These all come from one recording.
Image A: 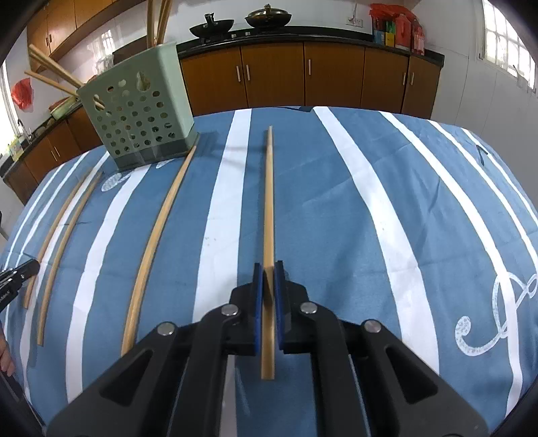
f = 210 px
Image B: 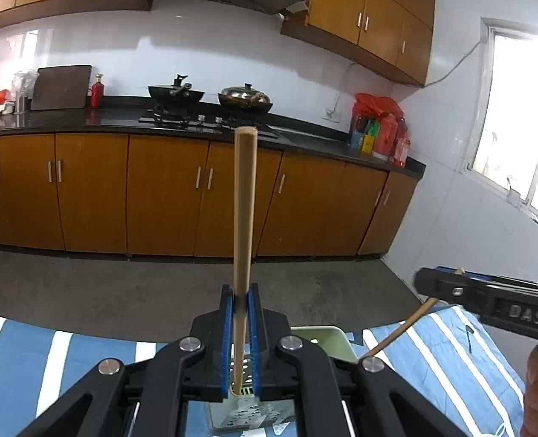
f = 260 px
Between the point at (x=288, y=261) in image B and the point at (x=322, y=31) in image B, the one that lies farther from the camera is the point at (x=288, y=261) in image B.
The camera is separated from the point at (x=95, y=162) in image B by 1.007 meters.
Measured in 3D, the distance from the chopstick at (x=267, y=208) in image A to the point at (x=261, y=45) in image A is 1.250 meters.
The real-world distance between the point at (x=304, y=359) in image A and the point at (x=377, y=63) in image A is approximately 1.585 meters.
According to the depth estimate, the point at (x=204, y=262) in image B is 1.523 meters from the camera.
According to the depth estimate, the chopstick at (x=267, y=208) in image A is 0.163 meters from the camera.
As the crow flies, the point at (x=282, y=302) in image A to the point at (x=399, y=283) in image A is 0.088 meters.
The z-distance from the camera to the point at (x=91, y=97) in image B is 1.225 meters.
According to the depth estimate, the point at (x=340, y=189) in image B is 1.562 meters from the camera.
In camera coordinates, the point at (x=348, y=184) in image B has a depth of 1.566 meters.
